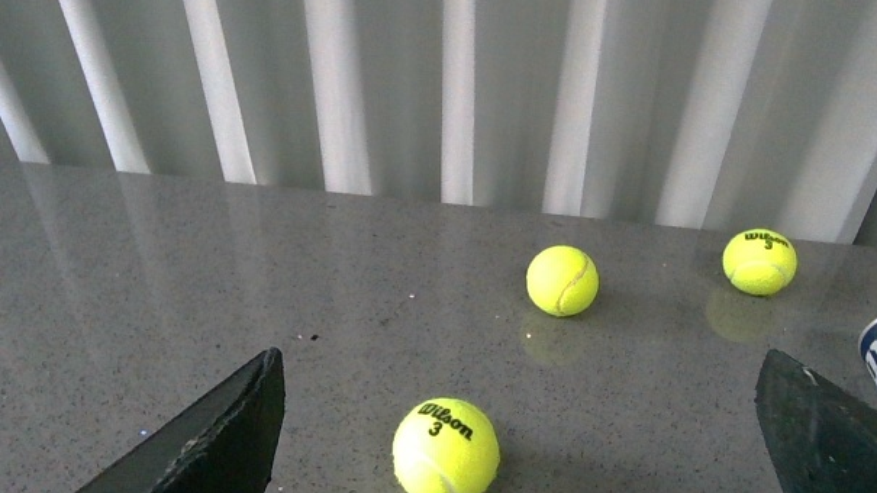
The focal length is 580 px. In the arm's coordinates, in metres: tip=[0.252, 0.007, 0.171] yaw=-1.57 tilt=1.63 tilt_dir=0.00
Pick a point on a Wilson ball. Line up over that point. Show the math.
Wilson ball: pixel (445, 450)
Where the gripper would land: below the image
Error right in the image ≈ -0.014 m
Error up in the image ≈ 0.175 m
Image right, in the arm's axes = (cos(yaw), sin(yaw)) = (cos(-1.57), sin(-1.57)) = (0.001, -1.000)
Image up, in the arm's axes = (-sin(yaw), cos(yaw)) = (1.000, 0.001)
Move = error right × image right + error up × image up = -0.014 × (0.001, -1.000) + 0.175 × (1.000, 0.001) = (0.175, 0.014) m
New position = tip + move = (0.252, 0.007) + (0.175, 0.014) = (0.427, 0.021) m
Distance to move = √(0.175² + 0.014²) = 0.176 m
Lined up before moving (within 0.02 m)? 0.176 ≥ 0.02, so no
